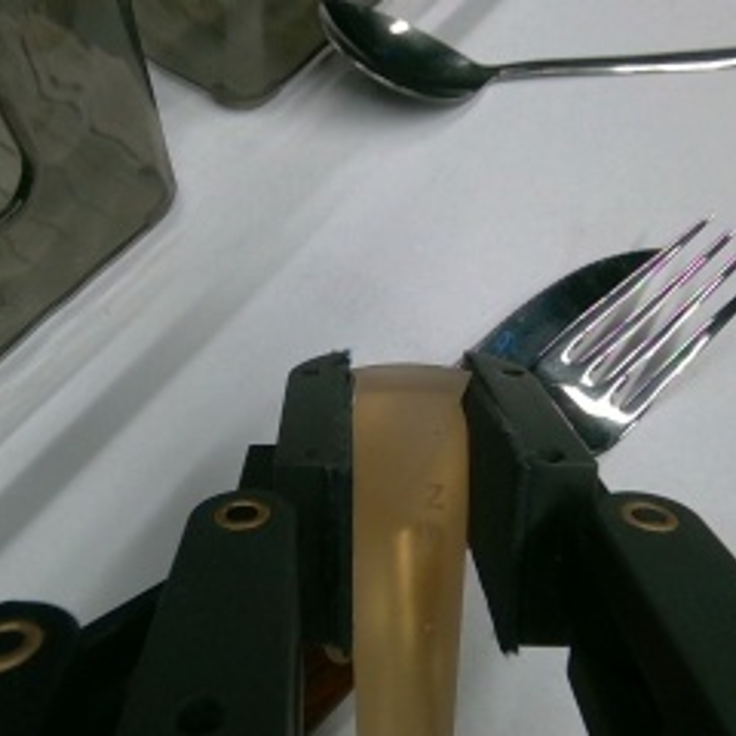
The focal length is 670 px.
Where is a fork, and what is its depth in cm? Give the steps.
Position in the image: (621, 354)
Opposite edges: (618, 290), (689, 361)
Span in the image = sqrt((689 - 618)^2 + (361 - 290)^2) = 100 px
Real span ≈ 2.3 cm
Distance from the camera = focal length * real span / span in the image = 670 * 2.3 / 100 = 15.4 cm
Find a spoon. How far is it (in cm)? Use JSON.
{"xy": [397, 53], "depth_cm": 17.6}
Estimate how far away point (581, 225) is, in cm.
16.8
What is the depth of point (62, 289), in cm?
14.7
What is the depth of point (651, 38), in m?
0.204
